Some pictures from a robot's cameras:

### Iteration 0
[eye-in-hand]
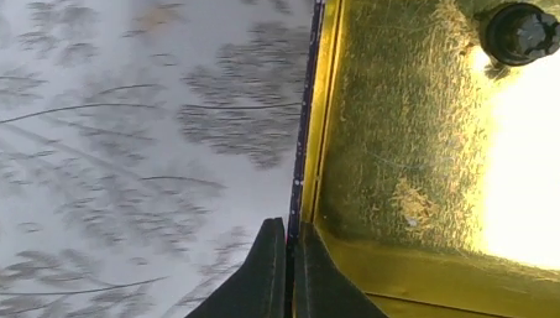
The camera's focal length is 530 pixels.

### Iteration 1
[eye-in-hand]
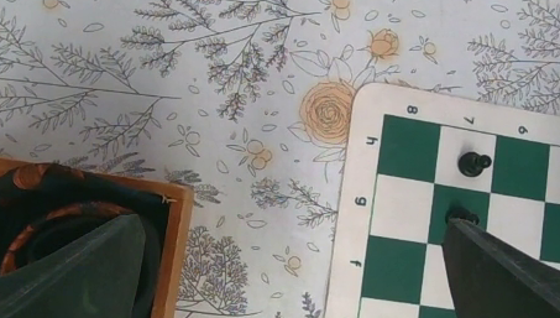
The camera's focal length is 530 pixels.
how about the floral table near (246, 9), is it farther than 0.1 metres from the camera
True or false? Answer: True
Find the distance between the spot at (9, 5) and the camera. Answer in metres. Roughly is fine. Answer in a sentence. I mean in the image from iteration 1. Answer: I'd say 0.32 metres.
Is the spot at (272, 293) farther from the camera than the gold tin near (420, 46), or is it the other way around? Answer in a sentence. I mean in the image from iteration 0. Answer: I'd go with the gold tin near (420, 46).
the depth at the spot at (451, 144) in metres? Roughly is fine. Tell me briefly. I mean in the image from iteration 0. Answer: 0.16 metres.
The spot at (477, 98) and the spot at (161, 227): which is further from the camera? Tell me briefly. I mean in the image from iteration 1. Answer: The spot at (477, 98), by depth.
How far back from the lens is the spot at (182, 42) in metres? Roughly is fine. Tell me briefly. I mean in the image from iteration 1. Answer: 0.32 metres.
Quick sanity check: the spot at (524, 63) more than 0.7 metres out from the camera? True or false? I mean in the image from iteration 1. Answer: False
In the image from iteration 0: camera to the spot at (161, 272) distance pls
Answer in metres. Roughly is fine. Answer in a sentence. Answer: It's 0.22 metres away.
